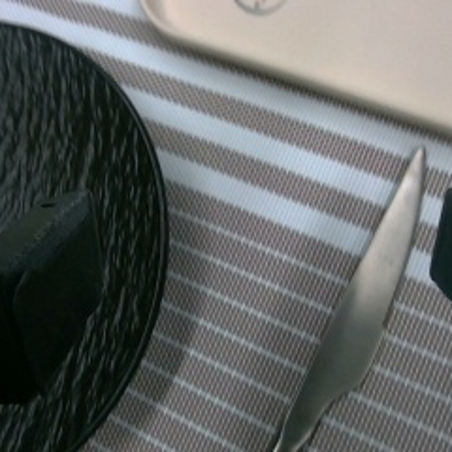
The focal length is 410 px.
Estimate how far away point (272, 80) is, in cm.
18.4
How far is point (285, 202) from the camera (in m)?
0.174
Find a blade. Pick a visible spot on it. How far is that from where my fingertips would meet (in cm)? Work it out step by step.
Where the fingertips would meet: pixel (255, 208), depth ≈ 10.8 cm
Blade: pixel (343, 358), depth ≈ 15.8 cm
Ahead = object depth - fingertip depth = 15.8 - 10.8 = 5.0 cm
Right of the fingertips ≈ 3.6 cm
Down from the fingertips ≈ 5.6 cm
Straight-line distance = √(ahead² + right² + down²) = √(5.0² + 3.6² + 5.6²) = 8.3 cm
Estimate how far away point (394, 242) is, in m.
0.163
